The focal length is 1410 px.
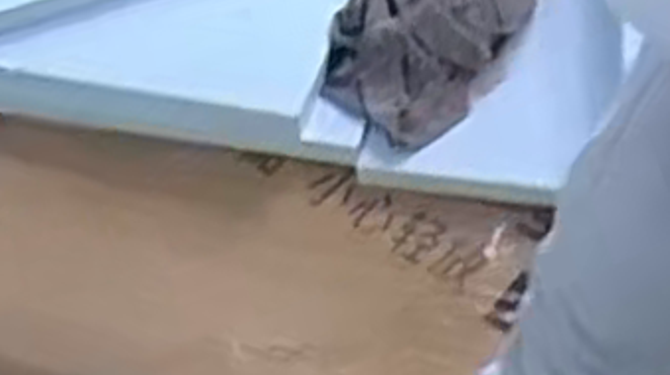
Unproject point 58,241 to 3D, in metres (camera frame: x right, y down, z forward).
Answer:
(-0.160, 0.031, 0.827)

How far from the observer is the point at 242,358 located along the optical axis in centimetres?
79.6

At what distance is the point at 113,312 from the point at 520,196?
24.5 centimetres

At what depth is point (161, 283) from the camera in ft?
2.683

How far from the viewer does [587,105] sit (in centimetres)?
85.3

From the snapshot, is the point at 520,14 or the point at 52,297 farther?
the point at 520,14

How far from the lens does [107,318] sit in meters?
0.803

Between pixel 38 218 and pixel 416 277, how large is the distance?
22.4 centimetres

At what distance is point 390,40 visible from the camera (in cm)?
88.7

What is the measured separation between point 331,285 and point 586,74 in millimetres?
207

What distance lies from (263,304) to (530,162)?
17.8 centimetres

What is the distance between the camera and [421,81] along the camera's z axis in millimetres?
878

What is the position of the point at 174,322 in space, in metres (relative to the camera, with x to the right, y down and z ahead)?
(-0.091, 0.077, 0.805)

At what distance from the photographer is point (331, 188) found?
0.858 meters

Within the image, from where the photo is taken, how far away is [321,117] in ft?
2.847

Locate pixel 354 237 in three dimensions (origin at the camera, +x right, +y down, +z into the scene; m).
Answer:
(0.012, 0.030, 0.840)

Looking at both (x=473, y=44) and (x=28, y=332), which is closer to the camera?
(x=28, y=332)

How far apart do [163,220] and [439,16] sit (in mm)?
218

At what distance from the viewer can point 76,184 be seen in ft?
2.808

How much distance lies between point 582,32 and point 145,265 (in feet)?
1.009
